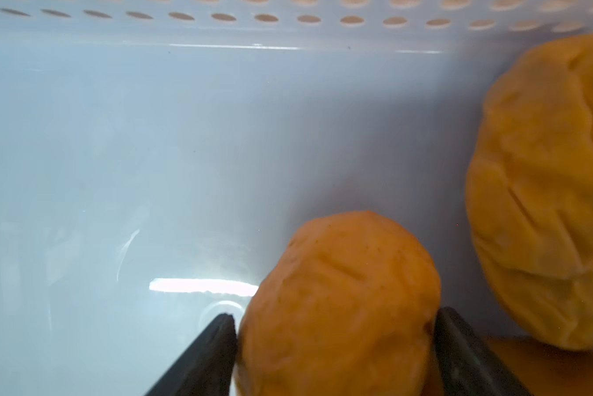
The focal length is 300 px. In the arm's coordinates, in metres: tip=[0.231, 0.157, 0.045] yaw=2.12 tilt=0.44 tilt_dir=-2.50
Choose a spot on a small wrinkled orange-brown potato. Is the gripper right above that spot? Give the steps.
Small wrinkled orange-brown potato: pixel (335, 317)
Going straight down, the gripper lands at: (337, 329)
Error right in the picture ≈ 0.000 m
Error up in the picture ≈ 0.014 m
Picture right, in the arm's axes = (cos(yaw), sin(yaw)) = (cos(2.12), sin(2.12)) = (-0.522, 0.853)
Picture up, in the arm's axes = (-sin(yaw), cos(yaw)) = (-0.853, -0.522)
Move = error right × picture right + error up × picture up = 0.000 × (-0.522, 0.853) + 0.014 × (-0.853, -0.522) = (-0.012, -0.007) m
Target = tip + move = (0.231, 0.157) + (-0.012, -0.007) = (0.219, 0.150) m
Length of the move = √((-0.012)² + (-0.007)²) = 0.014 m
Lined up (within 0.02 m)? 0.014 < 0.02, so yes
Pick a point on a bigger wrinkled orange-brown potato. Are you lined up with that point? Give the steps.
Bigger wrinkled orange-brown potato: pixel (576, 189)
Going straight down, the gripper lands at: (337, 329)
Error right in the picture ≈ 0.062 m
Error up in the picture ≈ 0.044 m
Picture right, in the arm's axes = (cos(yaw), sin(yaw)) = (cos(2.12), sin(2.12)) = (-0.522, 0.853)
Picture up, in the arm's axes = (-sin(yaw), cos(yaw)) = (-0.853, -0.522)
Move = error right × picture right + error up × picture up = 0.062 × (-0.522, 0.853) + 0.044 × (-0.853, -0.522) = (-0.070, 0.030) m
Target = tip + move = (0.231, 0.157) + (-0.070, 0.030) = (0.161, 0.187) m
Length of the move = √((-0.070)² + 0.030²) = 0.076 m
Lined up (within 0.02 m)? 0.076 ≥ 0.02, so no
